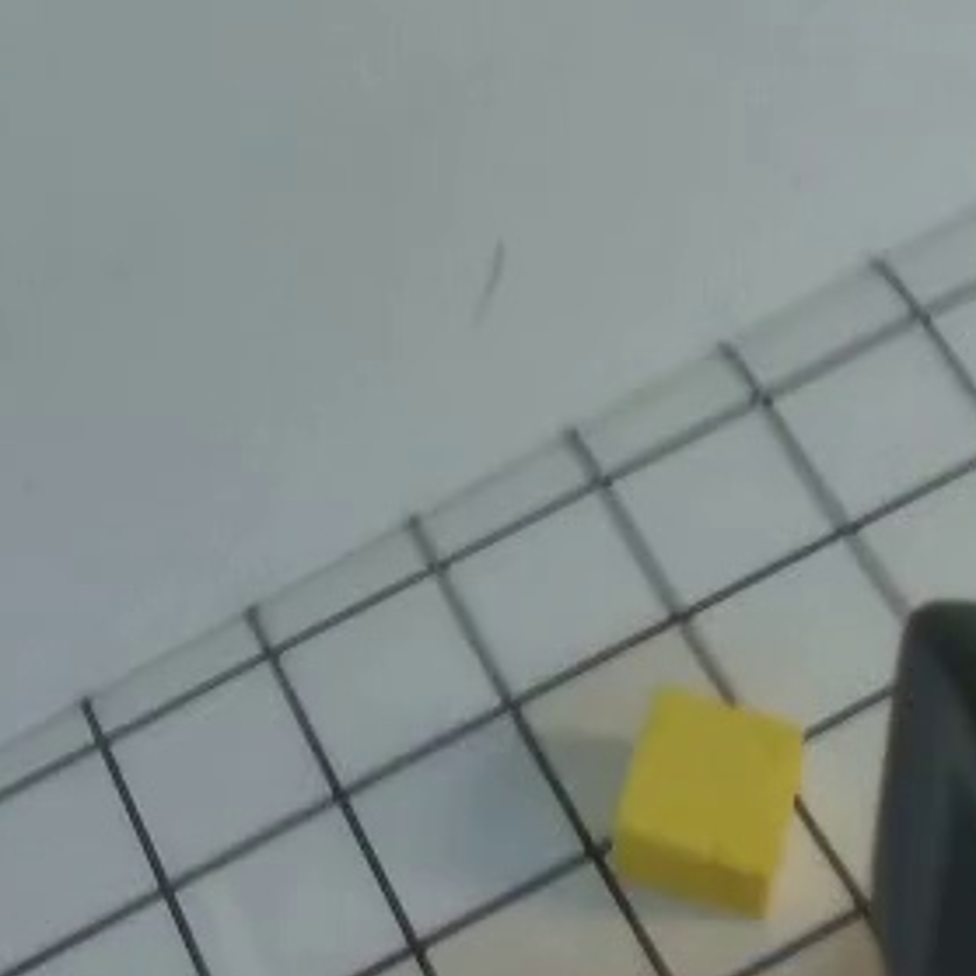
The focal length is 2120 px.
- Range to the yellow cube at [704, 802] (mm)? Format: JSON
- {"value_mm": 501}
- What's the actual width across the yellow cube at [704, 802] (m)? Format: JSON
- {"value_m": 0.038}
